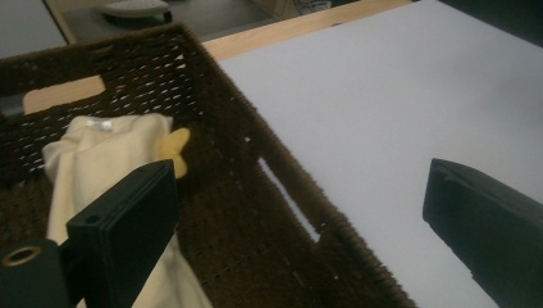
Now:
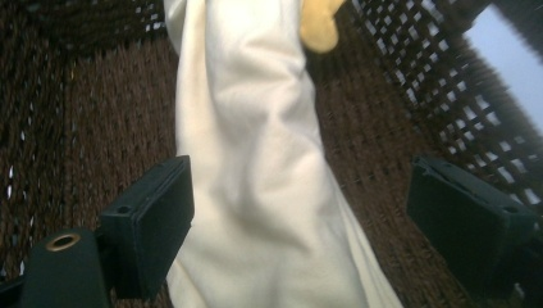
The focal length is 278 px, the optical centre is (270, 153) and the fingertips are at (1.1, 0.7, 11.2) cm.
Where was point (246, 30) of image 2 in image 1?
[103, 179]
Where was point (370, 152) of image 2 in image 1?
[225, 247]
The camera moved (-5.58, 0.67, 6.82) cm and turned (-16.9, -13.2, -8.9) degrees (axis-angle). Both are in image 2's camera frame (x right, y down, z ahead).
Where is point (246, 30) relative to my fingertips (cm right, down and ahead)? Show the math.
Match in image 1: (103, 179)
Lens distortion: small
Corrected for the turn = (103, 179) rotated by (16.9, 13.2, 8.9) degrees = (182, 78)
Shift in x = 182 - 246 = -64 px
Pixels from centre = 182 - 270 = -88 px
Depth = (focal length · move right - pixels from centre · move ahead) / shift = (278 · (-5.58) - (-88) · 6.82) / (-64) = (-1551.24 - (-600.16)) / (-64) = -951.08 / (-64) = 14.9 cm
Right of the camera = (x - centre x) · depth / focal length = (246 - 270) · 14.9 / 278 = -1.3 cm
Down from the camera = (y - centre y) · depth / focal length = (30 - 153) · 14.9 / 278 = -6.6 cm
Offset = (right, down, depth) - fingertips = (-1.3, -6.6, 14.9) - (1.1, 0.7, 11.2) = (-2.4, -7.3, 3.7) cm
Would closing now pinch that exact spot? no
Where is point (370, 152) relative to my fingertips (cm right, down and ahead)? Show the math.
Match in image 1: (225, 247)
Lens distortion: small
Corrected for the turn = (225, 247) rotated by (16.9, 13.2, 8.9) degrees = (283, 158)
Shift in x = 283 - 370 = -87 px
Pixels from centre = 283 - 270 = 13 px
Depth = (focal length · move right - pixels from centre · move ahead) / shift = (278 · (-5.58) - 13 · 6.82) / (-87) = (-1551.24 - 88.66) / (-87) = -1639.9 / (-87) = 18.8 cm
Right of the camera = (x - centre x) · depth / focal length = (370 - 270) · 18.8 / 278 = 6.8 cm
Down from the camera = (y - centre y) · depth / focal length = (152 - 153) · 18.8 / 278 = -0.1 cm
Offset = (right, down, depth) - fingertips = (6.8, -0.1, 18.8) - (1.1, 0.7, 11.2) = (5.7, -0.8, 7.6) cm
Would closing now pinch that exact spot? no
